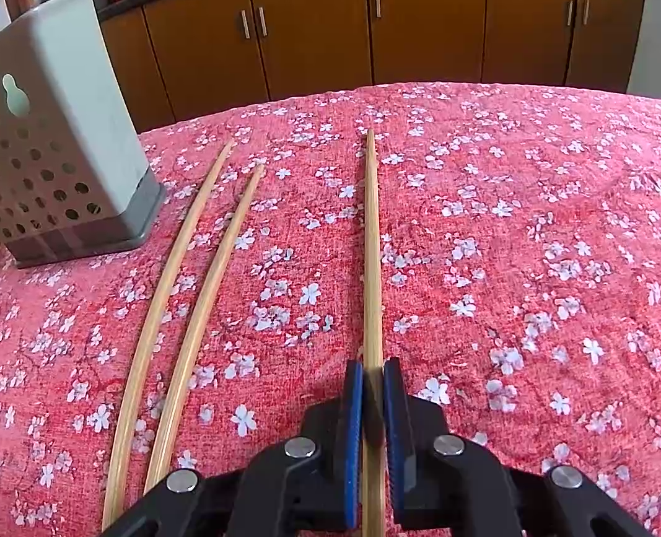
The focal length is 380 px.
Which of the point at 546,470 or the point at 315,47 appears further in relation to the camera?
the point at 315,47

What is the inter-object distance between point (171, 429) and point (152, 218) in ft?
0.429

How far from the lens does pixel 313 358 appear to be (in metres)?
0.134

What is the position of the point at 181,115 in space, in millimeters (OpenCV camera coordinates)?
(-569, -567, 1274)

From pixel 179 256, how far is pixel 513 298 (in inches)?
5.94

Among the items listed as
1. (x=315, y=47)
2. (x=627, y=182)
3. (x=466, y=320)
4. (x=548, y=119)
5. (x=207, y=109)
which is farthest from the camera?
(x=207, y=109)

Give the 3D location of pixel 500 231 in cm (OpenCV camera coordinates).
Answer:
(7.8, -1.8, 16.4)

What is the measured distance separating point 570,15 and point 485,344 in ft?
4.988

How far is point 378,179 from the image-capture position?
7.93 inches

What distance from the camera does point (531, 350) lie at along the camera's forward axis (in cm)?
12.1

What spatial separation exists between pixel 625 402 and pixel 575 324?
0.037 metres

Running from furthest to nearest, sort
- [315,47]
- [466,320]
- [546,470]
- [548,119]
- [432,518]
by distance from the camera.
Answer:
[315,47], [548,119], [466,320], [546,470], [432,518]

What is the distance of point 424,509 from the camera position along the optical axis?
6.1 cm

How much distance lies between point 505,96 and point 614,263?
0.623 ft

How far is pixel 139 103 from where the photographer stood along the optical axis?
1.208 m

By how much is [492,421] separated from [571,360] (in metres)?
0.039

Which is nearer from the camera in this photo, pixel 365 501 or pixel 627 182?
pixel 365 501

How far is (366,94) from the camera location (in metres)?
0.282

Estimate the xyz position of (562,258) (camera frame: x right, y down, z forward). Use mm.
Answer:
(104, -5, 149)

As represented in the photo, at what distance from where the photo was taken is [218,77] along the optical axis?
118.3 centimetres

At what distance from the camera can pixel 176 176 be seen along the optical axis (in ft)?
0.775

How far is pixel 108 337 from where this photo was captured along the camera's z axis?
5.99 inches

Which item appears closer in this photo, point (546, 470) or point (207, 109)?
point (546, 470)
